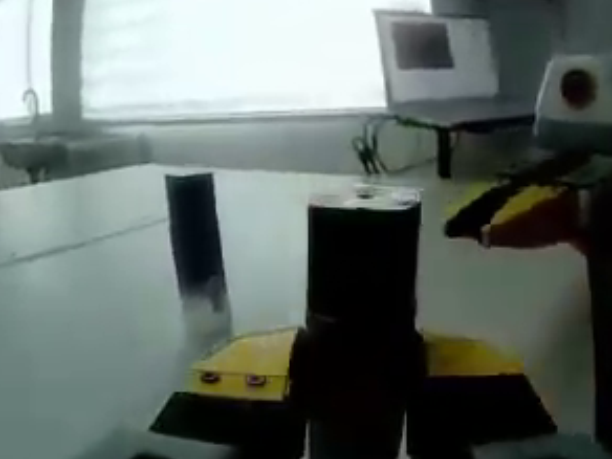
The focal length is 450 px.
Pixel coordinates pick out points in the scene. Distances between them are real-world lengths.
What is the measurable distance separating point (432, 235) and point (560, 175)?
0.993ft

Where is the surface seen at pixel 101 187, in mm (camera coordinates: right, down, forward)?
(-475, -79, 952)

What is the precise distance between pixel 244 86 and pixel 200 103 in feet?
0.77

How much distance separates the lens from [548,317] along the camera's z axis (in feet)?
0.99

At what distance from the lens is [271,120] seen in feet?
4.82

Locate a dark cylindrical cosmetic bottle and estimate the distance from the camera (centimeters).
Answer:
[361, 263], 10.2 centimeters

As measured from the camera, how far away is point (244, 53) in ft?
4.88

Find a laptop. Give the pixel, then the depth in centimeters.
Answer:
(439, 53), 96.6 centimeters

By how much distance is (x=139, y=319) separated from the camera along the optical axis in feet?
1.18

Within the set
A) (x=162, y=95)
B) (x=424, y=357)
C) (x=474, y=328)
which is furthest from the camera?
(x=162, y=95)

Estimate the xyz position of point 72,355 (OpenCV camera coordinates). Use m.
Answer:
(-0.176, 0.103, 0.296)

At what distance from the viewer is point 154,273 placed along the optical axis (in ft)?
1.51

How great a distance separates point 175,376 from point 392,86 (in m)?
0.83

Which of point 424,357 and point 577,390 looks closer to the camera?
point 424,357

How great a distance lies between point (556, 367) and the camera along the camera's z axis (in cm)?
24.1

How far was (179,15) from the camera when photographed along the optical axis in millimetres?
1602

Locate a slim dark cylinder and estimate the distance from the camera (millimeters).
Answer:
(198, 252), 311 millimeters

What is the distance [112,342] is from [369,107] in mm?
1133

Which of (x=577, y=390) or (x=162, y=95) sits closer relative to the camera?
(x=577, y=390)

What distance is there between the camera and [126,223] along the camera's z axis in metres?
0.66
